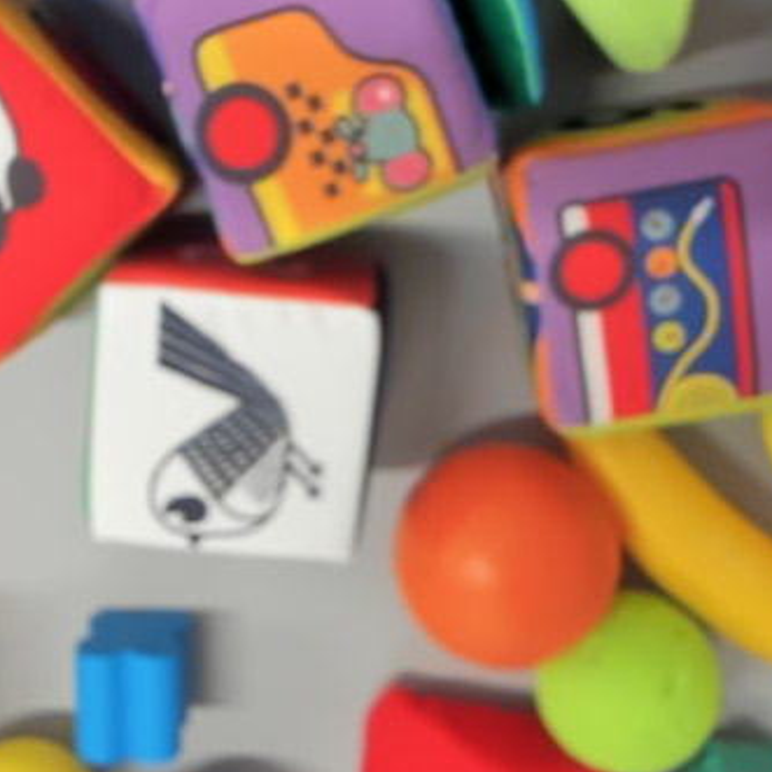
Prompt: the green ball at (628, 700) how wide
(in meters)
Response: Around 0.060 meters, I'd say.

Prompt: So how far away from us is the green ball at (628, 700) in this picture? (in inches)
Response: It's 14.9 inches away.

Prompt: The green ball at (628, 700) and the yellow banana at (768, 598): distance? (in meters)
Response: roughly 0.058 meters

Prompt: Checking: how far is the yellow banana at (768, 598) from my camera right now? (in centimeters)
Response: Roughly 38.8 centimeters from the viewpoint.

